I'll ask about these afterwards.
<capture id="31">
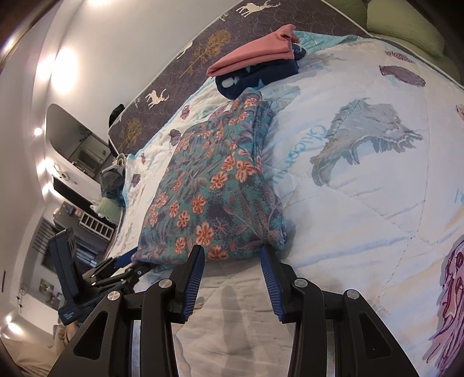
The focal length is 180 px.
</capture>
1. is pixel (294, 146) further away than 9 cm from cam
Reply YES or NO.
YES
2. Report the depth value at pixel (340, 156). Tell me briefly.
About 14.5 cm.
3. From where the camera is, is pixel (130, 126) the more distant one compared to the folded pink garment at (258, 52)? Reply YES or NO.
YES
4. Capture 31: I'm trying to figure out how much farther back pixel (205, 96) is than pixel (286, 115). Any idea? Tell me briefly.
Depth difference is 54.6 cm.
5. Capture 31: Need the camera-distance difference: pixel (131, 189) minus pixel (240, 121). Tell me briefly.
100.5 cm.
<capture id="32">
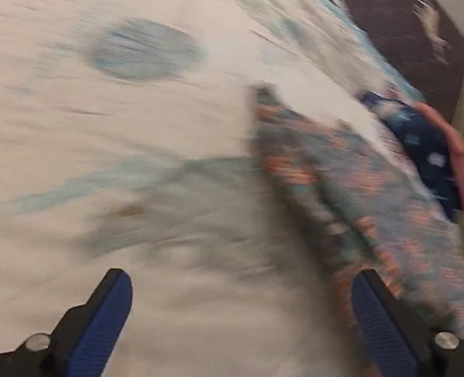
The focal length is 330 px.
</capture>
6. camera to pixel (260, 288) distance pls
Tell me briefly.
It's roughly 17.3 cm from the lens.
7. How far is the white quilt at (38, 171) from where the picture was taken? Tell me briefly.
Its depth is about 16.4 cm.
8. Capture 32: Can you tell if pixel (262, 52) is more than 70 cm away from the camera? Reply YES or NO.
NO
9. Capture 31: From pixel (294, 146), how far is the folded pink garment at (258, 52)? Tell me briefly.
That's roughly 28.6 cm.
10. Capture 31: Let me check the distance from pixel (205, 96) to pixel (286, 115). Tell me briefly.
Estimated: 72.0 cm.
